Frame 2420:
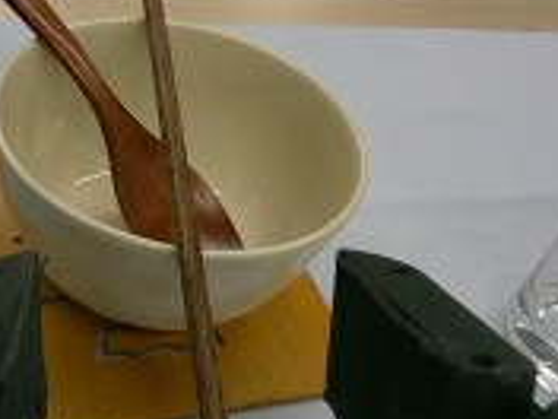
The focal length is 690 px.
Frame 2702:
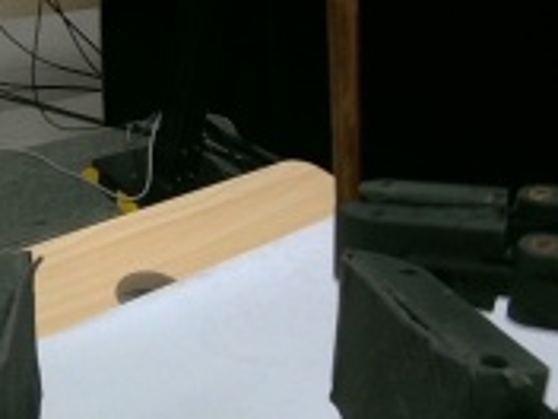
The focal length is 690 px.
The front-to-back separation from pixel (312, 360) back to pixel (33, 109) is 153.2 centimetres.
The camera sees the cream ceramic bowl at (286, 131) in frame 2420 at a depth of 26.4 centimetres.
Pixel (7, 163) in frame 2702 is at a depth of 169.9 centimetres.
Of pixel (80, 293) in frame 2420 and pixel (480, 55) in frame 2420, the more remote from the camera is pixel (480, 55) in frame 2420.
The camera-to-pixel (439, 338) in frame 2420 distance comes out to 8.1 centimetres.
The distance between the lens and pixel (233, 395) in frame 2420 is 22.8 centimetres.
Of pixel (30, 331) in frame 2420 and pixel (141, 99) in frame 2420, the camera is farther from pixel (141, 99) in frame 2420.
